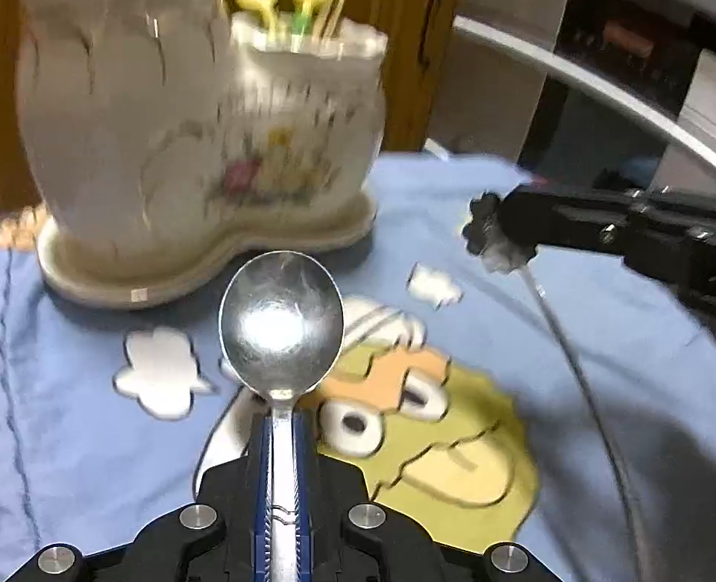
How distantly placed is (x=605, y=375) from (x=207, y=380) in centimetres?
21.1

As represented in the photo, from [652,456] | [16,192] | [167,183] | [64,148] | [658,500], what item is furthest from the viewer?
[16,192]

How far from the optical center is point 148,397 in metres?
0.16

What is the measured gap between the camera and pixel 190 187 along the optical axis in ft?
0.54

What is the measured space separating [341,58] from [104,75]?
96 millimetres

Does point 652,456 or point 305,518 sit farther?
point 652,456

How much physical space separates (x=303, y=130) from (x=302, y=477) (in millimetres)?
144

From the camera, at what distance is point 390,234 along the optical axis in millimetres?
286

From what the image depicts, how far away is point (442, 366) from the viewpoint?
214mm

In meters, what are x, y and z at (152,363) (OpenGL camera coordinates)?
(-0.085, -0.030, -0.176)

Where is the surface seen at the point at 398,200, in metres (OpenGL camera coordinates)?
(0.029, 0.062, -0.310)

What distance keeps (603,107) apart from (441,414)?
489 millimetres

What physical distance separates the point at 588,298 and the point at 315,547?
0.27m

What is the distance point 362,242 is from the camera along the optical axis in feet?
0.90

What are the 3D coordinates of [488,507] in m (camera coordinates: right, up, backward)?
(0.054, -0.083, -0.161)

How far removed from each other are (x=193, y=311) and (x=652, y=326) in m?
0.30

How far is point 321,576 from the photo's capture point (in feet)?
0.22

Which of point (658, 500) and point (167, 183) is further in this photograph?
point (658, 500)

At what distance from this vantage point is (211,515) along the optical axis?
0.07 m

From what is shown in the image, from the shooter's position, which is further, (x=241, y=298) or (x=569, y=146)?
(x=569, y=146)

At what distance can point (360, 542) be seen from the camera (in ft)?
0.23

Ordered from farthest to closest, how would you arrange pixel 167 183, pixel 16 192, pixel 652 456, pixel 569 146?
pixel 16 192 → pixel 569 146 → pixel 652 456 → pixel 167 183

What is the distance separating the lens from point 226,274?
0.743ft
